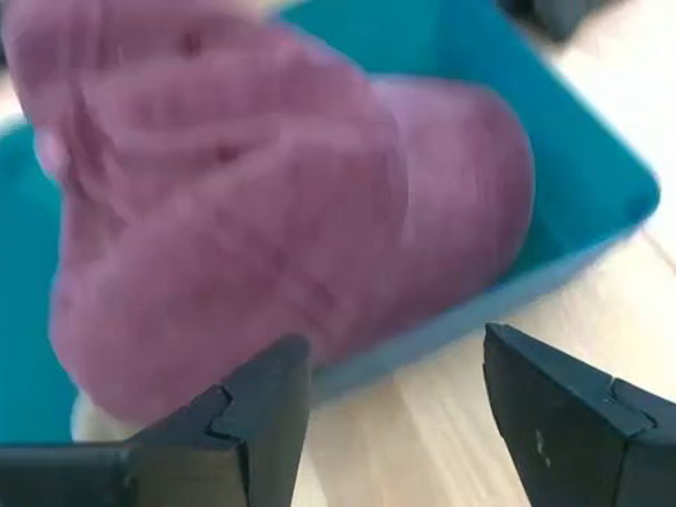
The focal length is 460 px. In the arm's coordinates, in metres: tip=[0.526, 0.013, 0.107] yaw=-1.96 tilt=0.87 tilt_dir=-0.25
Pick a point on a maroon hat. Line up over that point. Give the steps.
Maroon hat: at (189, 113)
Going straight down, the gripper lands at: (415, 416)
Gap right in the picture ≈ -0.057 m
Gap up in the picture ≈ 0.068 m
Picture right, in the arm's axes = (cos(yaw), sin(yaw)) = (cos(-1.96), sin(-1.96)) = (-0.379, -0.925)
Picture up, in the arm's axes = (-sin(yaw), cos(yaw)) = (0.925, -0.379)
Move = gap right · picture right + gap up · picture up = -0.057 · (-0.379, -0.925) + 0.068 · (0.925, -0.379) = (0.085, 0.027) m
Goal = tip + move = (0.526, 0.013) + (0.085, 0.027) = (0.611, 0.040) m
Distance to move = √(0.085² + 0.027²) = 0.089 m
Lined up before the move (within 0.02 m)? 0.089 ≥ 0.02, so no
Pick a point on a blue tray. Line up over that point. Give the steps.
Blue tray: at (434, 37)
Going straight down, the gripper lands at: (415, 416)
Gap right in the picture ≈ 0.026 m
Gap up in the picture ≈ 0.199 m
Picture right, in the arm's axes = (cos(yaw), sin(yaw)) = (cos(-1.96), sin(-1.96)) = (-0.379, -0.925)
Picture up, in the arm's axes = (-sin(yaw), cos(yaw)) = (0.925, -0.379)
Move = gap right · picture right + gap up · picture up = 0.026 · (-0.379, -0.925) + 0.199 · (0.925, -0.379) = (0.174, -0.099) m
Goal = tip + move = (0.526, 0.013) + (0.174, -0.099) = (0.700, -0.086) m
Distance to move = √(0.174² + (-0.099)²) = 0.200 m
Lined up before the move (within 0.02 m)? 0.200 ≥ 0.02, so no
